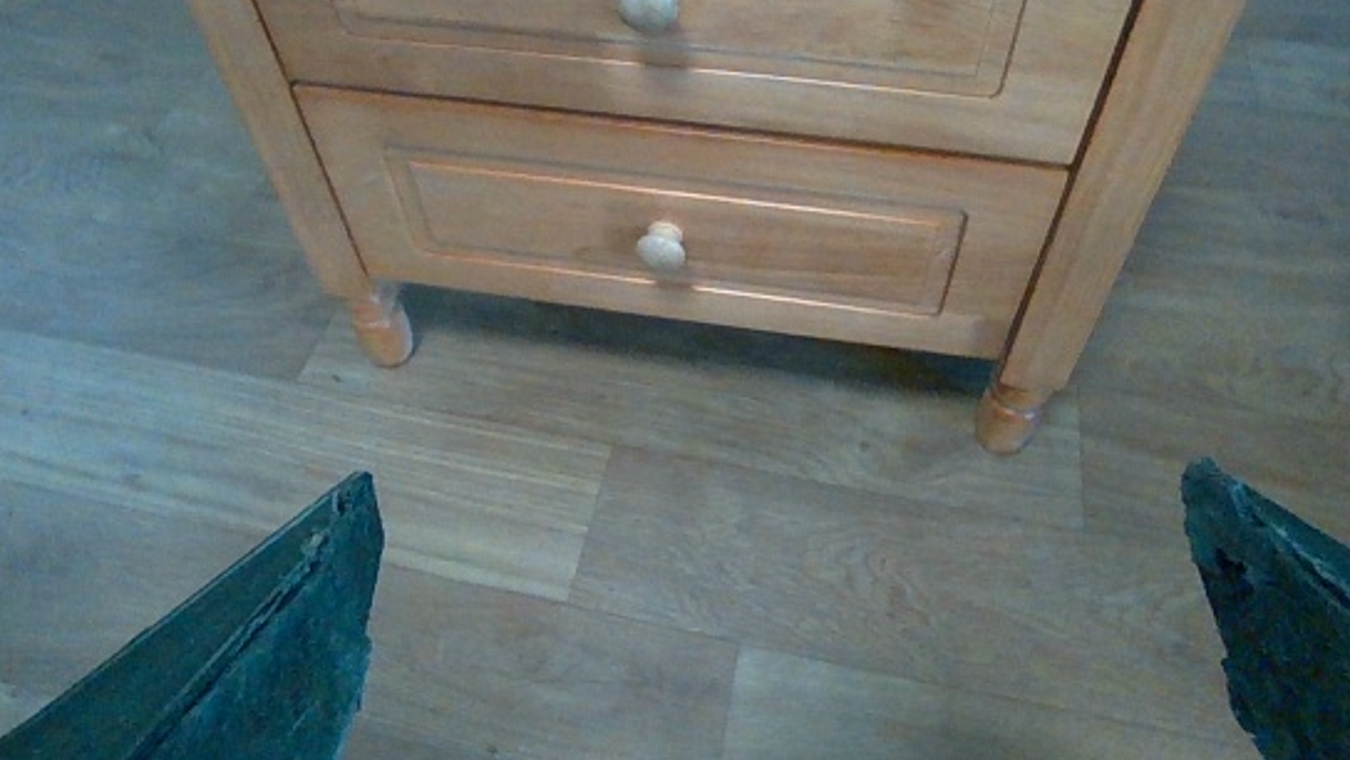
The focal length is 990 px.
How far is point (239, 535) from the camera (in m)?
0.619
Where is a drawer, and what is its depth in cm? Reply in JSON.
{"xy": [889, 247], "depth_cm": 52.3}
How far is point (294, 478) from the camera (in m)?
0.645
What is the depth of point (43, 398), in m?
0.693
